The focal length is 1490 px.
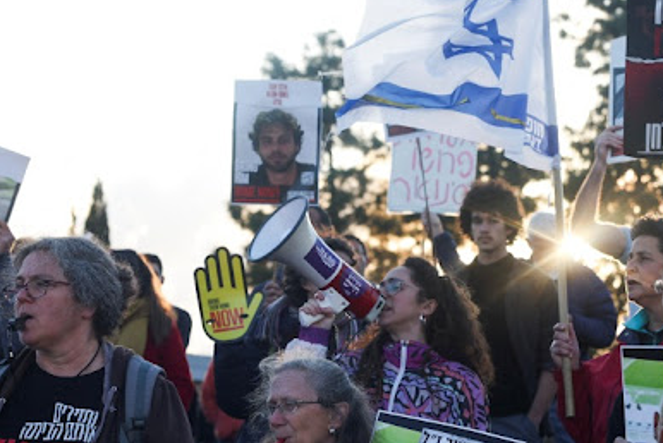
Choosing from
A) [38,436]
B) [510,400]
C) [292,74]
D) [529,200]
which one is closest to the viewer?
[38,436]

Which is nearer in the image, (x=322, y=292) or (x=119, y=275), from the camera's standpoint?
(x=119, y=275)

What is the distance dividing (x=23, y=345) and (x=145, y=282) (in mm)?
3477

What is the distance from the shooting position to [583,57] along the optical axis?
3620 cm

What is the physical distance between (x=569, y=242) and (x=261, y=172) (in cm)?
429

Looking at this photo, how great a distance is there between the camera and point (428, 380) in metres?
6.27

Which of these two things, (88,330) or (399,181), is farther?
(399,181)

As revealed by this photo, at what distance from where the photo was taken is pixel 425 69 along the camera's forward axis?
6987mm

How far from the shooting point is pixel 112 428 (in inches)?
181

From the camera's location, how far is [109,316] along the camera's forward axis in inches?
192

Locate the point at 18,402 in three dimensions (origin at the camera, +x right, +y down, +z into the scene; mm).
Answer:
(-967, 562, 4685)

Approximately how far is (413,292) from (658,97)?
1365 millimetres

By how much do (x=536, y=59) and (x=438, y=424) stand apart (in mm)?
2842

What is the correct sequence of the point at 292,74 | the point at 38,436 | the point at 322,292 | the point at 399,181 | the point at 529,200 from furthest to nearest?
the point at 292,74
the point at 529,200
the point at 399,181
the point at 322,292
the point at 38,436

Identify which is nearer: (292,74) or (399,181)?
(399,181)

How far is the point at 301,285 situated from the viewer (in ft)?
23.4

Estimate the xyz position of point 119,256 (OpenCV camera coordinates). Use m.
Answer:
(-1.08, 0.18, 7.71)

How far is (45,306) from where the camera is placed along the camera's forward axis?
4727mm

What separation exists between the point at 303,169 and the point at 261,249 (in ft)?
16.2

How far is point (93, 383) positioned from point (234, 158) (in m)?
6.54

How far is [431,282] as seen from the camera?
6.62 meters

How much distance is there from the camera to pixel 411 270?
664 cm

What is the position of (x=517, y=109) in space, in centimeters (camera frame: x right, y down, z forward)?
(85, -51, 676)
